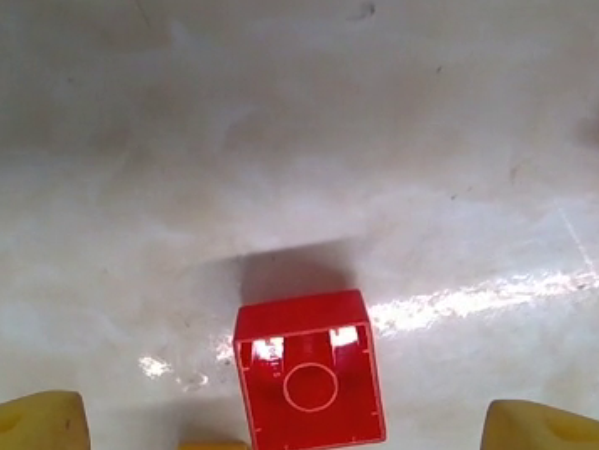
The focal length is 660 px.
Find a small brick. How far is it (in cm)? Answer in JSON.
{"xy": [309, 373], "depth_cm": 15.4}
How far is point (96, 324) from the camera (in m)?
0.175
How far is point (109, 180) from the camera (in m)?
0.166
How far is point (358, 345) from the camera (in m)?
0.154
